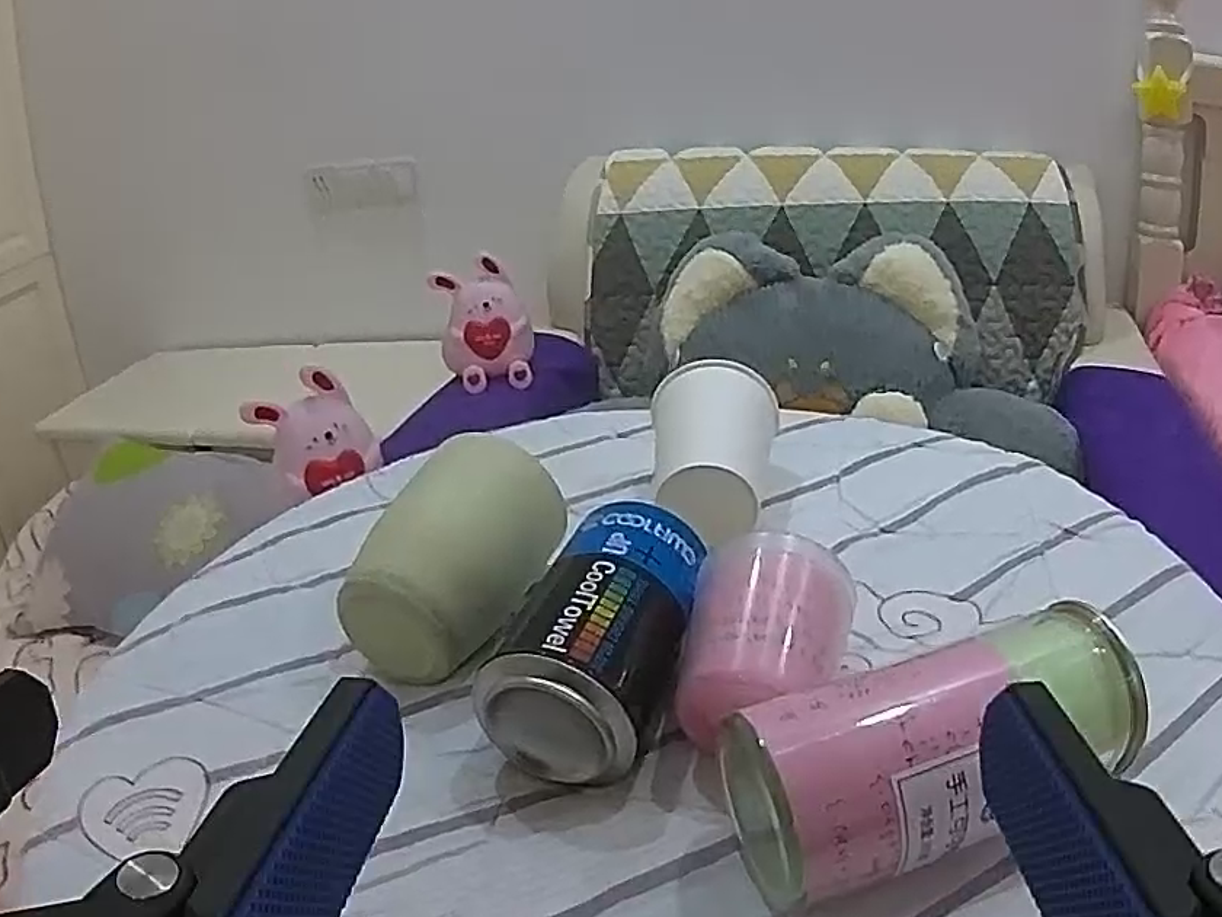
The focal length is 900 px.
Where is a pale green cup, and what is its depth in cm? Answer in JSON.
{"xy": [450, 578], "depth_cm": 36.3}
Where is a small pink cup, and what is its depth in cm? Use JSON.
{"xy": [770, 636], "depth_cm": 31.3}
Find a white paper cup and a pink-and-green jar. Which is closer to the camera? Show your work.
White paper cup: pixel (712, 440), depth ≈ 45.4 cm
Pink-and-green jar: pixel (923, 760), depth ≈ 24.5 cm
Depths: 24.5 < 45.4
Answer: pink-and-green jar
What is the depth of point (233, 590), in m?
0.438
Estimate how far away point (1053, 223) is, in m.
1.066
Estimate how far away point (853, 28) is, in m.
1.154
